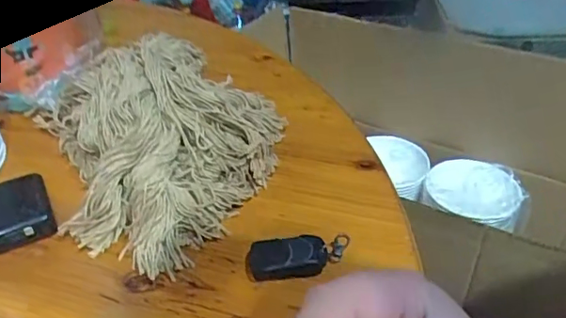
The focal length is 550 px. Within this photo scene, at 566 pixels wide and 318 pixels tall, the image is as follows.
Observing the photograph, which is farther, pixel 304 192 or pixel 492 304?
pixel 492 304

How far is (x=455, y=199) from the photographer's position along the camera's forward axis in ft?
3.200

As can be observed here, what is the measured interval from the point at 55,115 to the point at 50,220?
6.16 inches

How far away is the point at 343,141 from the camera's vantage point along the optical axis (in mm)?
570

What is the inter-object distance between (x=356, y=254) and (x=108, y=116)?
0.815 feet

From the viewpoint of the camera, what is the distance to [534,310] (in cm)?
57.2

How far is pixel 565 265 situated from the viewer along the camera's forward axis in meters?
0.554

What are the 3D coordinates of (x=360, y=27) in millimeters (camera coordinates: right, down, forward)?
(135, -228, 951)

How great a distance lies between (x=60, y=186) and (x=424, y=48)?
69.2 cm

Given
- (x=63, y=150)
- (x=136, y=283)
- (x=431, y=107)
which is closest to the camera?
(x=136, y=283)

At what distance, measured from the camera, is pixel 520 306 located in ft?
1.890

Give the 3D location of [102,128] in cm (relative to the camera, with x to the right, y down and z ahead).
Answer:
(-16.3, -2.7, 49.1)

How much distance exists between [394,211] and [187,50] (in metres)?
0.318

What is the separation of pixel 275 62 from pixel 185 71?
0.184 meters

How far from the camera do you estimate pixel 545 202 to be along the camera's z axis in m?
0.950

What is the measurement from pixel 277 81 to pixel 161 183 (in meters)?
0.270

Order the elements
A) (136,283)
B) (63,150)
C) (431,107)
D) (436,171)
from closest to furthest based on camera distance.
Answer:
(136,283)
(63,150)
(436,171)
(431,107)

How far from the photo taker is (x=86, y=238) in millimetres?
453

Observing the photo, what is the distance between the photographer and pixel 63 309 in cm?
41.6

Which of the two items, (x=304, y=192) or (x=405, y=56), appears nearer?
(x=304, y=192)

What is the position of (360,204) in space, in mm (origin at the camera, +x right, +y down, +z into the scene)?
(72, 42, 506)

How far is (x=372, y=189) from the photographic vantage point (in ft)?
1.707

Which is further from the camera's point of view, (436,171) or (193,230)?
(436,171)
